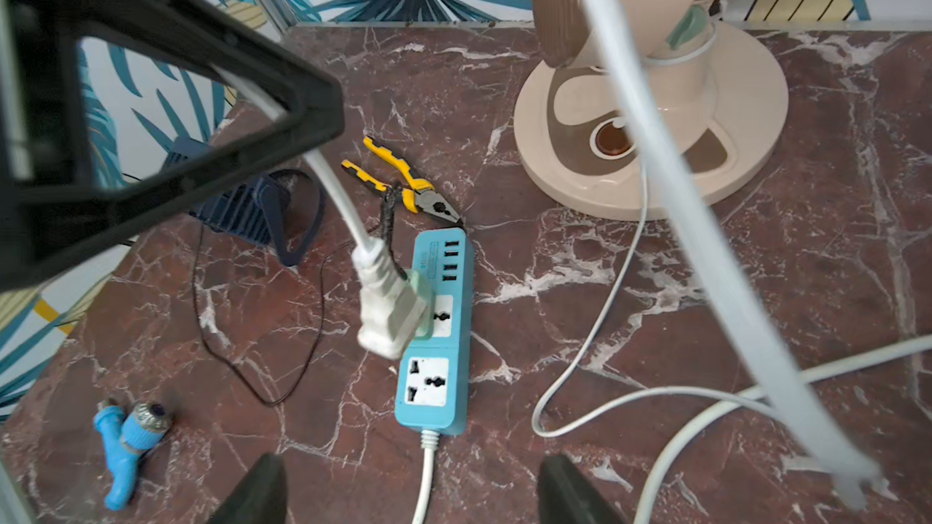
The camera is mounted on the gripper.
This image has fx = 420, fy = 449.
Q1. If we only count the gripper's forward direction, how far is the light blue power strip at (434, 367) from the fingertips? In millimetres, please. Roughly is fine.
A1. 191

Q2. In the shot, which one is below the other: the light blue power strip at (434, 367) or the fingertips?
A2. the fingertips

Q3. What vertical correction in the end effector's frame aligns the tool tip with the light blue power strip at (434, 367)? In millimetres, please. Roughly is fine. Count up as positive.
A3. -147

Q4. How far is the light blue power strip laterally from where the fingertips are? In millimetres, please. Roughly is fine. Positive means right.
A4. +18

